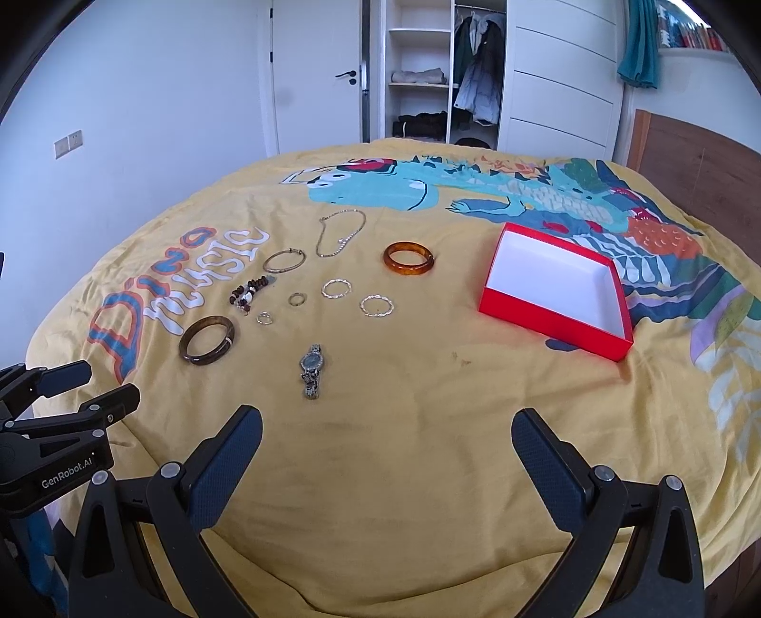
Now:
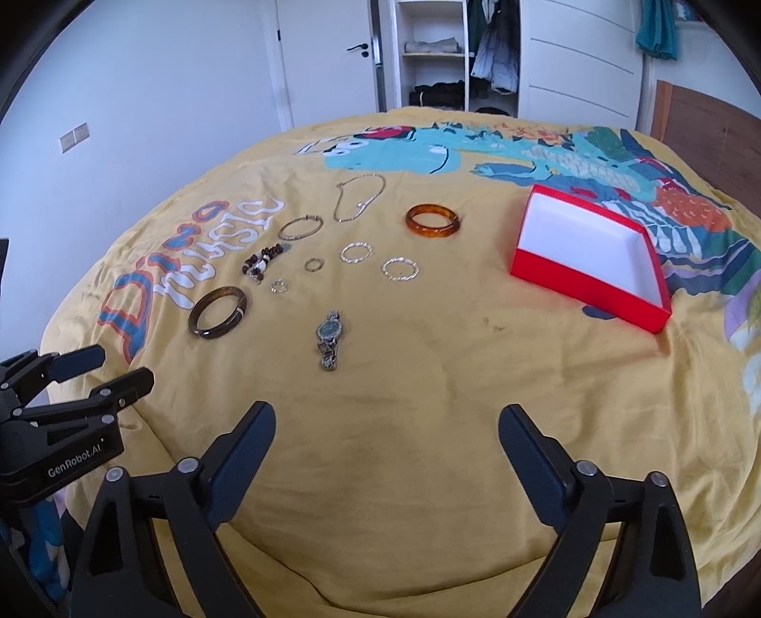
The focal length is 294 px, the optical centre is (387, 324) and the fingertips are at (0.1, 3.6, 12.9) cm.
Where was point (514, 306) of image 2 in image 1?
[482, 342]
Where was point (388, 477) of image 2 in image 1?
[367, 495]
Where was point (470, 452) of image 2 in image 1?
[439, 474]
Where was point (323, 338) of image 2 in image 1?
[306, 369]
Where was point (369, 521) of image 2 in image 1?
[350, 534]
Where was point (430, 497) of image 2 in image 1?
[404, 513]
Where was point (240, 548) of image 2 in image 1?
[233, 561]
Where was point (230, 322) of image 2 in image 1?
[220, 350]
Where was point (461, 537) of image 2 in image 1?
[433, 548]
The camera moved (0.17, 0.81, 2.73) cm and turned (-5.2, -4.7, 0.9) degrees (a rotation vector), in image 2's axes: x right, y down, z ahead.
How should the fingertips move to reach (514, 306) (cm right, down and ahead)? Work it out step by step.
In image 1: (482, 342)
Lens distortion: small
With the camera's turn undone = (482, 342) rotated by (5.2, 4.7, -0.9) degrees = (509, 314)
Shift in y = 314 − 306 = 8 px, too small to triangulate
Estimated depth ≈ 27.0 cm
Right of the camera ≈ 12.6 cm
Down from the camera ≈ -1.7 cm
From the fingertips = (right, down, depth) − fingertips = (12.6, -1.7, 27.0) − (0.1, 3.6, 12.9) = (12.5, -5.3, 14.1) cm
Between the fingers? no
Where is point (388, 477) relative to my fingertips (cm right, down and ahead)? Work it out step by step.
In image 1: (367, 495)
Lens distortion: too large to triangulate
Estimated depth ≈ 17.6 cm
Right of the camera ≈ 0.1 cm
Down from the camera ≈ 10.1 cm
From the fingertips = (right, down, depth) − fingertips = (0.1, 10.1, 17.6) − (0.1, 3.6, 12.9) = (0.0, 6.5, 4.7) cm
Between the fingers? no
